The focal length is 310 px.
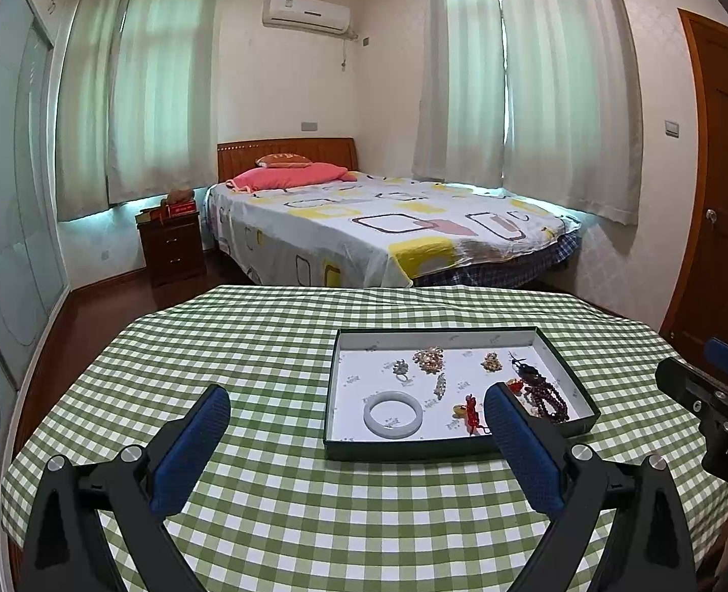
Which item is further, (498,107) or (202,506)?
(498,107)

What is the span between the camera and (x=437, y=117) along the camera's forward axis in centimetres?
195.2

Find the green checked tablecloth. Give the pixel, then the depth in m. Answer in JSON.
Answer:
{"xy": [307, 531], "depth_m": 0.215}

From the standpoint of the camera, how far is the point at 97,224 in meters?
1.675

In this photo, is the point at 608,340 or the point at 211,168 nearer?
the point at 608,340

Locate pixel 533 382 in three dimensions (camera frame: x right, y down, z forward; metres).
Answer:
(0.240, 0.121, 0.382)

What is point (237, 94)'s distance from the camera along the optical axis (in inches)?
80.71

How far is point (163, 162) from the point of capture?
183.7 cm

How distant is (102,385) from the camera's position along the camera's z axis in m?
0.349

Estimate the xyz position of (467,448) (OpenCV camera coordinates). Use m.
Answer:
(0.108, 0.157, 0.283)

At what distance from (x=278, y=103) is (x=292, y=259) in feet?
6.764

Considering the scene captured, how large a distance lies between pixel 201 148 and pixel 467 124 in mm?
1933

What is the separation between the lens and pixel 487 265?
0.949 m

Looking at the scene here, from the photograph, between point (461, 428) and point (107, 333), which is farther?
point (107, 333)

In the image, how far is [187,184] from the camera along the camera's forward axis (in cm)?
201.1

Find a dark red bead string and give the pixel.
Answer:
[548, 401]

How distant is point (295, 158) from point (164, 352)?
2107mm

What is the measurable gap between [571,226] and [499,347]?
1.405 meters

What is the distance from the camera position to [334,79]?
250.7 centimetres

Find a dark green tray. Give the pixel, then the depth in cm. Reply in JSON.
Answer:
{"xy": [409, 452], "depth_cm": 28.2}

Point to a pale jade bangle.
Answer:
[392,420]
